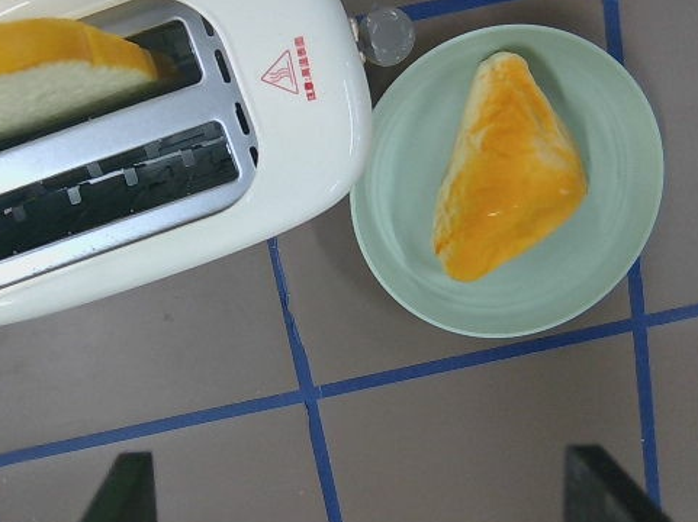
- Say the move that gets the fingers lined up with the grey end knob. Answer in cm. Format: JSON Positive means right and up.
- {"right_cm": 2.4, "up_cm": 12.1}
- Suppose you drive the end effector forward by 5.7 centimetres. Would you still come up short of the grey end knob? Format: JSON
- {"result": true}
